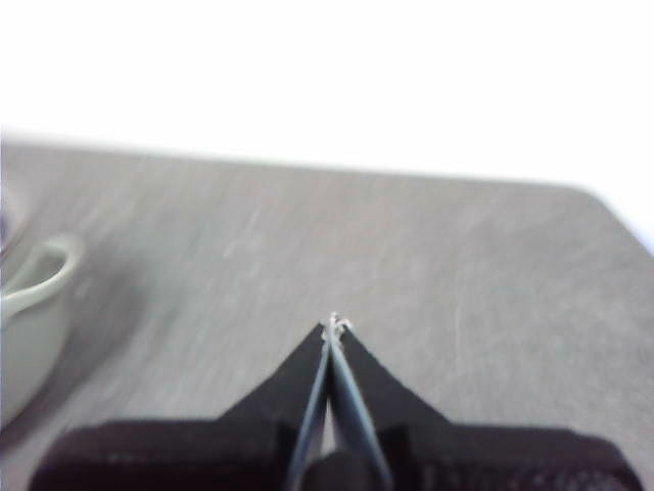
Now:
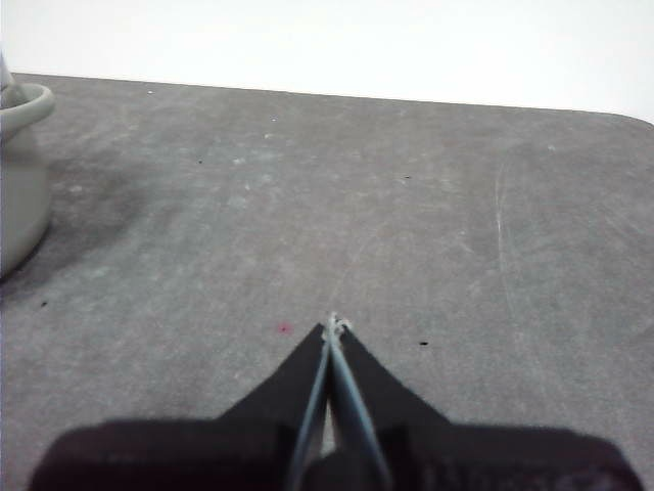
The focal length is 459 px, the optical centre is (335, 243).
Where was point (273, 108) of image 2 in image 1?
[256, 184]
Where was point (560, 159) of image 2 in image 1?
[516, 239]
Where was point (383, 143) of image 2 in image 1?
[359, 225]
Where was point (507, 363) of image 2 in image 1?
hidden
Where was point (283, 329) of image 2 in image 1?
hidden
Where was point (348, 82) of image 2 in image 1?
[326, 154]
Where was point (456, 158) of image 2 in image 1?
[424, 240]
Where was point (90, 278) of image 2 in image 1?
[101, 398]
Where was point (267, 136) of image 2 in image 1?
[252, 219]
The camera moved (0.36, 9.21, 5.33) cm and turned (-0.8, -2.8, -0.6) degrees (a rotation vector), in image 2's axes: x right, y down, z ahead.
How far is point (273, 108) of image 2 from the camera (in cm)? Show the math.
In image 1: (256, 184)
Lens distortion: small
With the camera's turn undone = (256, 184) rotated by (0.8, 2.8, 0.6) degrees = (279, 177)
Parallax in y = 177 - 108 = 69 px
Pixels from centre = 177 - 243 = -66 px
Depth = (focal length * move down - pixels from centre * move ahead) / parallax = (459 * 9.21 - (-66) * 5.33) / 69 = (4227.39 - (-351.78)) / 69 = 4579.17 / 69 = 66.4 cm
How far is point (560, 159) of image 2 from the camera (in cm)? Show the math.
In image 1: (516, 239)
Lens distortion: small
With the camera's turn undone = (516, 239) rotated by (0.8, 2.8, 0.6) degrees = (543, 234)
Parallax in y = 234 - 159 = 75 px
Pixels from centre = 234 - 243 = -9 px
Depth = (focal length * move down - pixels from centre * move ahead) / parallax = (459 * 9.21 - (-9) * 5.33) / 75 = (4227.39 - (-47.97)) / 75 = 4275.36 / 75 = 57.0 cm
